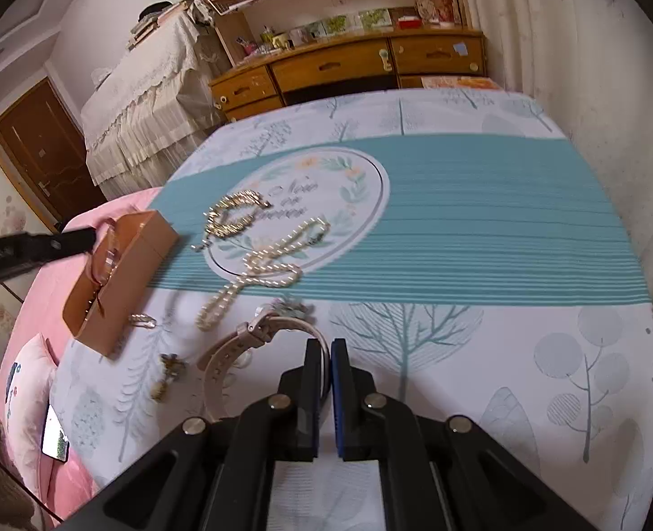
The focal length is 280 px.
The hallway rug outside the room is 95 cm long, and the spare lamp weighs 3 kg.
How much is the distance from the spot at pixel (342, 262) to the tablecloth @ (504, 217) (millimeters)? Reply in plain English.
From the spot at pixel (342, 262) to the tablecloth @ (504, 217) it is 138 mm.
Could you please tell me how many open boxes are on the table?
One box
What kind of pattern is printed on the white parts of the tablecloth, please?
Trees and leaves
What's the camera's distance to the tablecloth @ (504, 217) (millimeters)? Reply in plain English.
Relative to the camera, the tablecloth @ (504, 217) sits at a depth of 186 mm.
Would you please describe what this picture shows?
A robot gripper reaches over a table with a teal and white cloth, where a pinkish-beige strap, a pearl-like necklace, other jewellery and an open box are laid out, with wooden drawers and a door in the background.
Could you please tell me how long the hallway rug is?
The hallway rug is 95 cm long.
